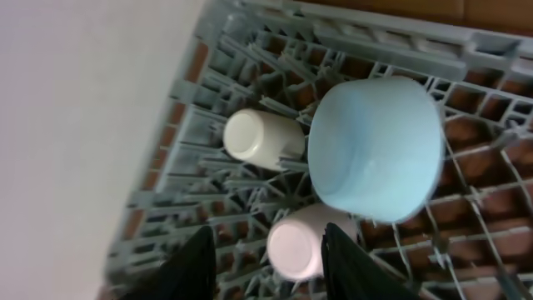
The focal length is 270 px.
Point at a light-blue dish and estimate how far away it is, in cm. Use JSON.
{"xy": [376, 150], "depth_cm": 17.4}
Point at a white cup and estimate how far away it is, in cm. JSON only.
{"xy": [253, 136], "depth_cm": 29.2}
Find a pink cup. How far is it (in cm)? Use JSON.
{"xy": [301, 245], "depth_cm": 24.2}
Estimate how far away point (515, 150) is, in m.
0.247
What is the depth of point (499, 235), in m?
0.247
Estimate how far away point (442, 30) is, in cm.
21.2
